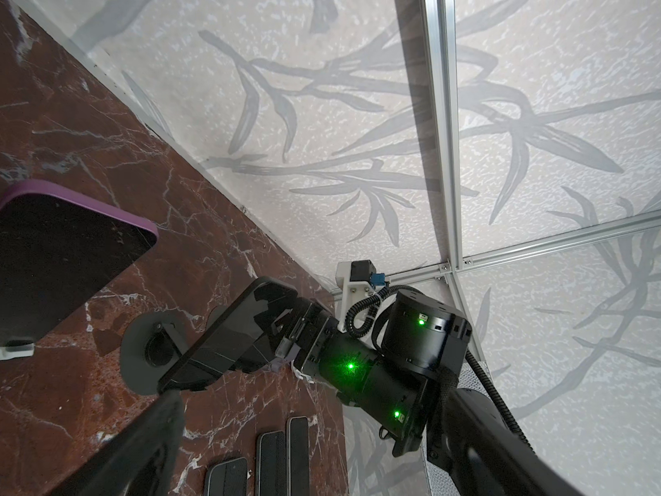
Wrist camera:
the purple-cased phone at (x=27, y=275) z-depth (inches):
6.1
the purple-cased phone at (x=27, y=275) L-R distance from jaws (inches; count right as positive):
-6.3
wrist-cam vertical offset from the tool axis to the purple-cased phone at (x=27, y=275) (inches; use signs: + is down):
-0.2
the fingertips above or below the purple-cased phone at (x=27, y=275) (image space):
below
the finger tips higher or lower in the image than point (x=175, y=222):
lower
